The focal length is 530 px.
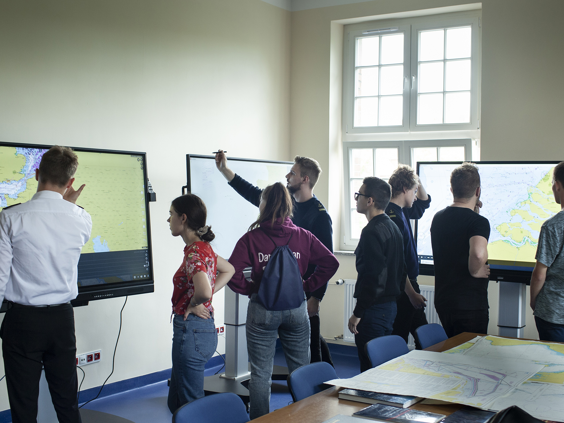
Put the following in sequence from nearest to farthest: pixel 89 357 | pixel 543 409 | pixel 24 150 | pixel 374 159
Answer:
1. pixel 543 409
2. pixel 24 150
3. pixel 89 357
4. pixel 374 159

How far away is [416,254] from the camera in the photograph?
150 inches

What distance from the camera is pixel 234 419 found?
1.72 metres

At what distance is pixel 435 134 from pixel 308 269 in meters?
2.47

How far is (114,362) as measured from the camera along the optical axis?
3.91 m

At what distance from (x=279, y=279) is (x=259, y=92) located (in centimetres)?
289

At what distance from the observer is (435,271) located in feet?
9.92

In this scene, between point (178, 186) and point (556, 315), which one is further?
point (178, 186)

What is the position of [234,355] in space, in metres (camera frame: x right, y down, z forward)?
(-0.37, 1.12, 4.08)

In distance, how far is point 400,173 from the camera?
136 inches

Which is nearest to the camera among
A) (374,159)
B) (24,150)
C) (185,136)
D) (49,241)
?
(49,241)

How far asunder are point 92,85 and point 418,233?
8.77ft

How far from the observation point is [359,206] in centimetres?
297

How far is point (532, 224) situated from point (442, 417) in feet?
8.28

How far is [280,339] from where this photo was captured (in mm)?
2893

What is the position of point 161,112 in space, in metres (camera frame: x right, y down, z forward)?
(-0.96, -0.79, 4.22)

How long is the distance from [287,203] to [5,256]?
4.41 feet

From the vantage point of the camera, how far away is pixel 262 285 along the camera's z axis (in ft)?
8.86

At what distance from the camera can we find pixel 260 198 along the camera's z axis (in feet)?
10.2

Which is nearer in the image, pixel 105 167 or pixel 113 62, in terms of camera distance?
pixel 105 167

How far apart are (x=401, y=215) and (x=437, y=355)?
1316 millimetres

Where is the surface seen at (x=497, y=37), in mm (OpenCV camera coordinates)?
(1880, -1520, 4593)

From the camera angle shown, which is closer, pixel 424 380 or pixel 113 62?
pixel 424 380
